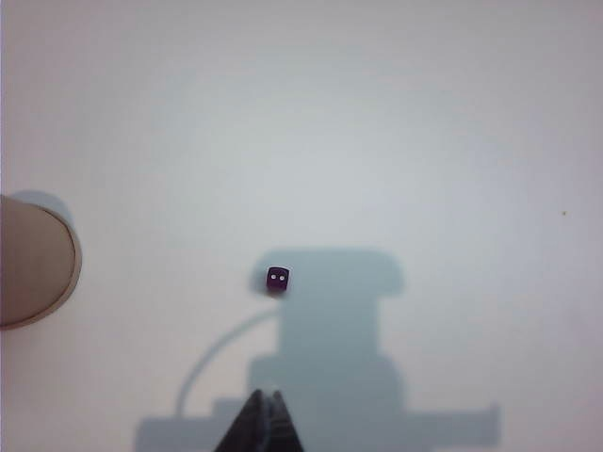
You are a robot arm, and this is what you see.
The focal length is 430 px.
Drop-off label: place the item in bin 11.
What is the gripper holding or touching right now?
Nothing
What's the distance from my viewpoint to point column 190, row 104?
Roughly 11.2 inches from the viewpoint.
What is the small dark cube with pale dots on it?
A die
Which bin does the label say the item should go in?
The item should go in bin 11.
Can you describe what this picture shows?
A small dark purple die sits on a plain white surface with a shadow cast across it, a round brownish object is partly visible at the left edge, and a dark gripper tip shows at the bottom.
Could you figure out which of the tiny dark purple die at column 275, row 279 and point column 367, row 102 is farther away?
Point column 367, row 102 is deeper.
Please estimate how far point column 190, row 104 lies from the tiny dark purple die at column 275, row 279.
Close to 5.2 inches.
